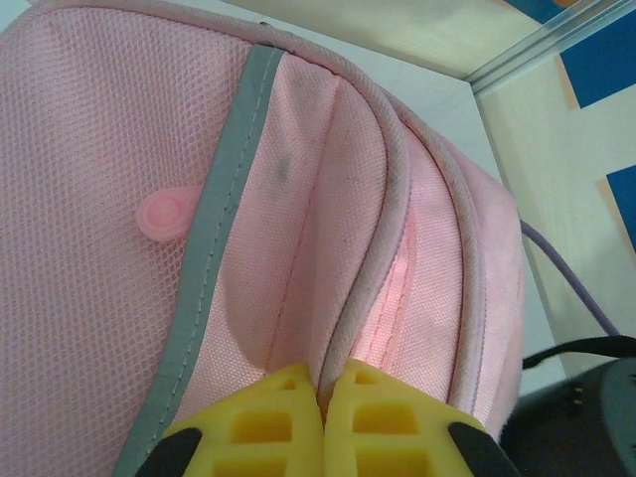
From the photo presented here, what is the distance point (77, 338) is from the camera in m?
0.11

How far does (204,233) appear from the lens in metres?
0.11

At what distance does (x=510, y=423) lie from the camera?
0.15 metres

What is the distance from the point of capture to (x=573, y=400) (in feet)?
0.44

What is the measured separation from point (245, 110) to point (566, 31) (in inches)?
26.83

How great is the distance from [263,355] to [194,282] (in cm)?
2.8

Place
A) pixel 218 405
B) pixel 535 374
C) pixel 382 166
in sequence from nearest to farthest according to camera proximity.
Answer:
pixel 218 405
pixel 382 166
pixel 535 374

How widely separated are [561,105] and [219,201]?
69.1 cm

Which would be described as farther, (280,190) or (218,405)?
(280,190)

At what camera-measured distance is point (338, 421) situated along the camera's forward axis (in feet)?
0.21

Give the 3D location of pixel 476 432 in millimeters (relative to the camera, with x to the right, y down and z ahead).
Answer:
(25, 31, 61)

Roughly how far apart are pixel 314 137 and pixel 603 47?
681 mm

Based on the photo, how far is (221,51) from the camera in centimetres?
11.1

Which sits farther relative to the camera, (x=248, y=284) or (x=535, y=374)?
(x=535, y=374)

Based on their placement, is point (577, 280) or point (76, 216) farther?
point (577, 280)

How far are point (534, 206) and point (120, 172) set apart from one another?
69.8 centimetres

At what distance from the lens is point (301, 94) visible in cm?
10.8

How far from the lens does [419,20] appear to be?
0.50m

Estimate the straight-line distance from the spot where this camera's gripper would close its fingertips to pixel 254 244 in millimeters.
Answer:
42

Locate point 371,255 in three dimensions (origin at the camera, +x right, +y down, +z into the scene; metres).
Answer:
(0.012, 0.004, 0.087)

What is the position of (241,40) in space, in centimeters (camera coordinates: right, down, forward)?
(-2.2, -5.7, 11.2)

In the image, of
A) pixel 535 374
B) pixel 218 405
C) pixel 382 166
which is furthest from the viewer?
pixel 535 374

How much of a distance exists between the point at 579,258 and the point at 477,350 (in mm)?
647

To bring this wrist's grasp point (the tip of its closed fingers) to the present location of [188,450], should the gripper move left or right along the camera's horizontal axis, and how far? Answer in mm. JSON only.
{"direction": "left", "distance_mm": 21}

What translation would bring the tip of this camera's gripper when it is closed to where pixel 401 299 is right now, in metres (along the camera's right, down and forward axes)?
(0.020, -0.019, 0.006)

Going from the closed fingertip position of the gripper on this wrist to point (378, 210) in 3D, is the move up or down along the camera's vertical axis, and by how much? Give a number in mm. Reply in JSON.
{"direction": "up", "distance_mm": 41}

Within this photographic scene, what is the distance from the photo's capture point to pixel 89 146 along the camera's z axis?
112 mm
